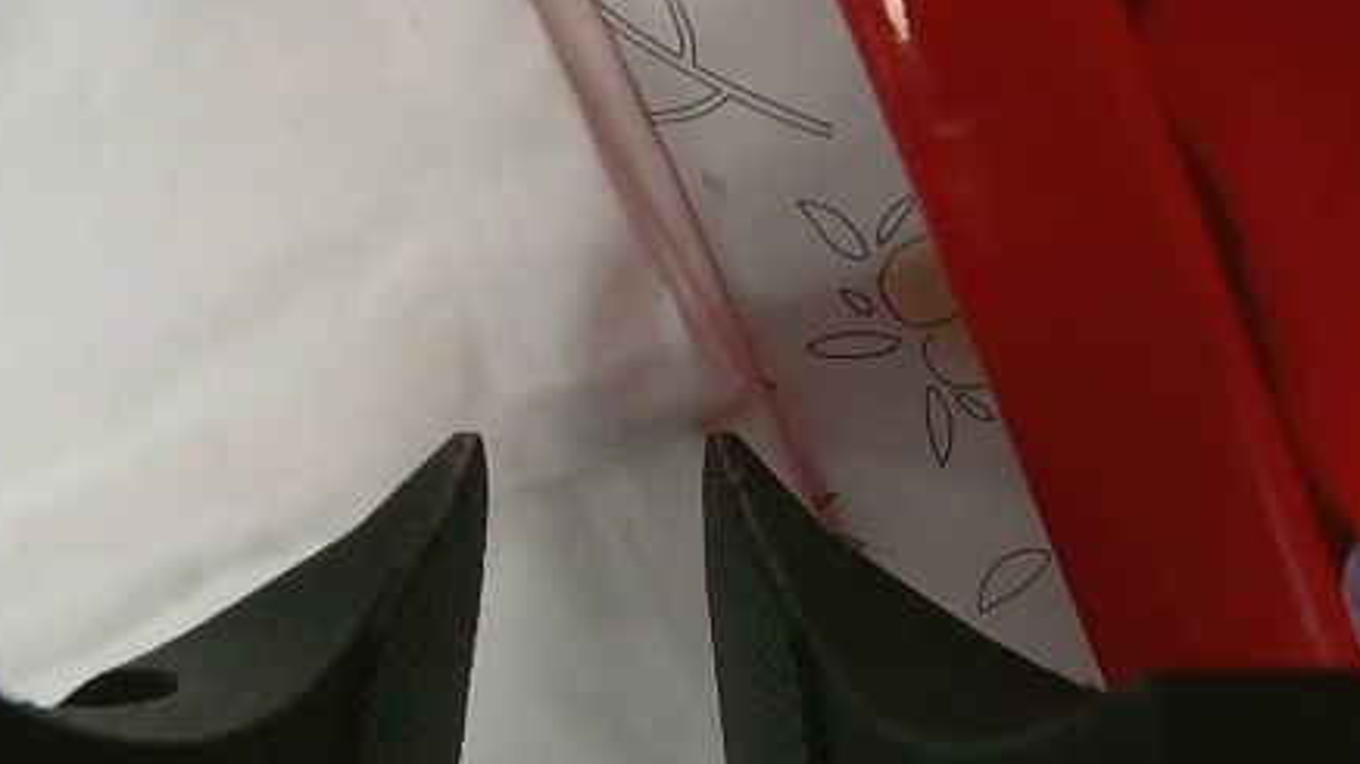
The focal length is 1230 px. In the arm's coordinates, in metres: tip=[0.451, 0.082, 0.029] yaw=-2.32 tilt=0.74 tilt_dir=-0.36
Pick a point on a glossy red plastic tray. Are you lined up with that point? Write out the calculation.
Glossy red plastic tray: at (977, 169)
Spot straight below the gripper: (629, 430)
Offset right in the picture ≈ 0.045 m
Offset up in the picture ≈ 0.042 m
Picture right, in the arm's axes = (cos(yaw), sin(yaw)) = (cos(-2.32), sin(-2.32)) = (-0.681, -0.732)
Picture up, in the arm's axes = (-sin(yaw), cos(yaw)) = (0.732, -0.681)
Move = offset right · picture right + offset up · picture up = 0.045 · (-0.681, -0.732) + 0.042 · (0.732, -0.681) = (0.000, -0.062) m
Target = tip + move = (0.451, 0.082) + (0.000, -0.062) = (0.451, 0.020) m
Distance to move = √(0.000² + (-0.062)²) = 0.062 m
Lined up (within 0.02 m)? 0.062 ≥ 0.02, so no
